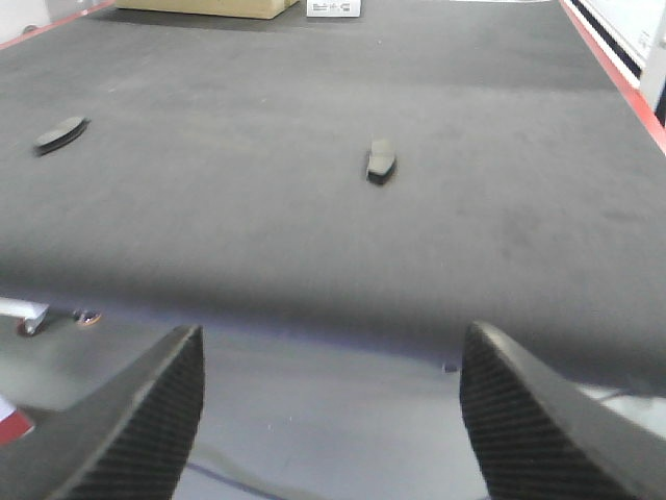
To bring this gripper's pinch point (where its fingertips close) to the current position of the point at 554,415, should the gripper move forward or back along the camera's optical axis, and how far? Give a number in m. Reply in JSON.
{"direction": "back", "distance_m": 0.040}

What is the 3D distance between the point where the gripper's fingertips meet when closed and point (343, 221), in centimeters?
41.0

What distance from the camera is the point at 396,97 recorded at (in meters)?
0.898

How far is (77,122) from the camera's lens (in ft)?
2.574

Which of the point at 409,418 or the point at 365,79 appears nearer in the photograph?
the point at 365,79

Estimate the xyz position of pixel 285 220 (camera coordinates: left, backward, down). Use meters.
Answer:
(0.054, -0.596, -0.016)

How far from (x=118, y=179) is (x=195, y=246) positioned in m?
0.189

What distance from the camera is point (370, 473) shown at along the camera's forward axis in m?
1.033

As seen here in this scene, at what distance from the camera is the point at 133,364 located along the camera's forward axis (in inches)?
3.70

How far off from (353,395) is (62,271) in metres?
0.772

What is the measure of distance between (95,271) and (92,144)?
283 mm

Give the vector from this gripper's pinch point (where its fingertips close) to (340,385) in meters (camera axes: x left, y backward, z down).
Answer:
(-0.019, -1.073, 0.322)

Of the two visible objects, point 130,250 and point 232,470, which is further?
point 232,470

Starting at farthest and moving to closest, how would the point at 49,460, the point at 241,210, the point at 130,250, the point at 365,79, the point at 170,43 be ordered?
the point at 170,43, the point at 365,79, the point at 241,210, the point at 130,250, the point at 49,460

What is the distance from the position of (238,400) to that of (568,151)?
0.992 m

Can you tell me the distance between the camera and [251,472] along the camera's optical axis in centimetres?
117.3

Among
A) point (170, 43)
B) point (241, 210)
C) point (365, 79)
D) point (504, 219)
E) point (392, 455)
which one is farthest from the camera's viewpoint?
point (170, 43)

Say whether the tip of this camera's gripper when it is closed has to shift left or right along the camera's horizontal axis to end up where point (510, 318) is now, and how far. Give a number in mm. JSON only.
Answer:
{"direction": "right", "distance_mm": 165}

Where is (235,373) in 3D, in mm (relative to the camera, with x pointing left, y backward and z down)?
(262, -1400, 378)

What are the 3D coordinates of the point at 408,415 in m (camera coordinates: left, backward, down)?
(-0.165, -1.130, 0.396)

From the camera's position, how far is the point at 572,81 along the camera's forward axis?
95.8 centimetres

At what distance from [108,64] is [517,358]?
1.127 m

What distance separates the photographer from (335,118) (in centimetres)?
82.7

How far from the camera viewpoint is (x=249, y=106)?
0.868 meters

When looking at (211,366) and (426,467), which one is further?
(211,366)

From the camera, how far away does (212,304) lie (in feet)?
1.725

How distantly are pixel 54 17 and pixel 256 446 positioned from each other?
47.47 inches
